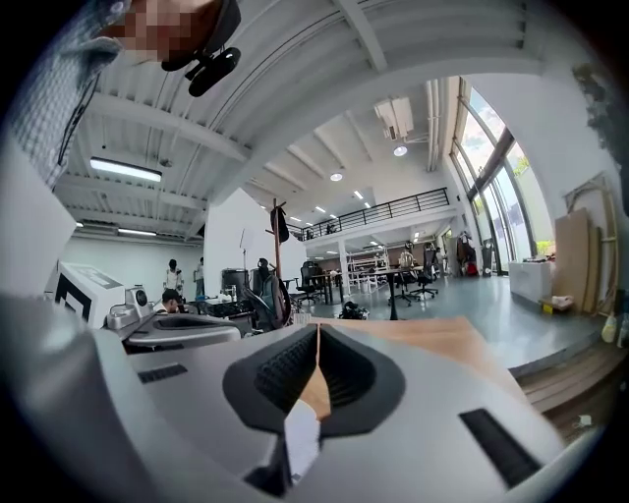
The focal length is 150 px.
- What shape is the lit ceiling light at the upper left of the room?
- It is a long, thin rectangle.
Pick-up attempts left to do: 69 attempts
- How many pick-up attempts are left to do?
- 69 attempts
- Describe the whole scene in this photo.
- A fisheye view shows a bright, high-ceilinged workspace with white walls, desks and office chairs. A grey and black gripper fills the foreground, and a mezzanine with a dark railing runs along the back. A few people are in the background on the left, and part of someone in a checked shirt is at the upper left.
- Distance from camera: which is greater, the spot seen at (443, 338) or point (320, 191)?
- Point (320, 191).
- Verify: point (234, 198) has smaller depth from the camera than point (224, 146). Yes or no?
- No.
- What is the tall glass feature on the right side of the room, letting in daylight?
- A large window
